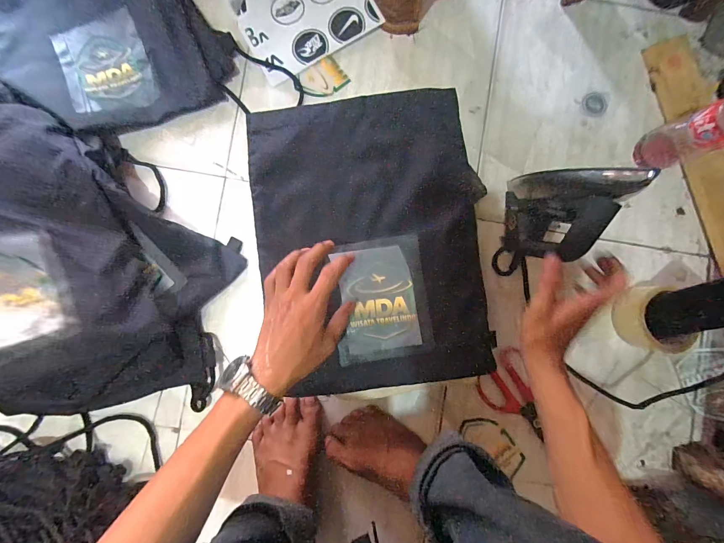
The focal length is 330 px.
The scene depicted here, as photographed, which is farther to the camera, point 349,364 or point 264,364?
point 349,364

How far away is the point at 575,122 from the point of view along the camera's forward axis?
0.517m

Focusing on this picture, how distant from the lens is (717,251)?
500 millimetres

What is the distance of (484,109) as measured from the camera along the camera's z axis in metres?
0.524

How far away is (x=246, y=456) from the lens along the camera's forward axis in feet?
1.620

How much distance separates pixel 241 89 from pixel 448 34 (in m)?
0.337

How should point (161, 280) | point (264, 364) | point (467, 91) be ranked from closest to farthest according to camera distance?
point (264, 364), point (161, 280), point (467, 91)

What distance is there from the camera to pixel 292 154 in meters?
0.430

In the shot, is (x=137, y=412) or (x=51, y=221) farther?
(x=137, y=412)

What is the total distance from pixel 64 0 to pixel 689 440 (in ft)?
3.738

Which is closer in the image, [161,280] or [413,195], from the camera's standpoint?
[413,195]

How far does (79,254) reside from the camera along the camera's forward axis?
0.423m

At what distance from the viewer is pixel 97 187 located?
452mm

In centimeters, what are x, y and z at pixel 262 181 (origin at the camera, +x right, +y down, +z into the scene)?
(-12.9, -11.7, 42.7)

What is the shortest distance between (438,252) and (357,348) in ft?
0.530

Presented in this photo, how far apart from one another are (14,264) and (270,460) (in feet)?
1.300

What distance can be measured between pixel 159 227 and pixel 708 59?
0.895m

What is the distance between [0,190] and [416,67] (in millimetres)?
581

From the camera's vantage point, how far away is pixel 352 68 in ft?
1.699

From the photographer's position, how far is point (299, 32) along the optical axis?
517 mm

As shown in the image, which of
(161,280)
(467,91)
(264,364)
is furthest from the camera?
(467,91)

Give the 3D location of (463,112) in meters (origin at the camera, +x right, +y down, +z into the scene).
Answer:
(0.162, -0.253, 0.524)

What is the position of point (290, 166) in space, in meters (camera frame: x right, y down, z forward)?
(-0.094, -0.137, 0.429)
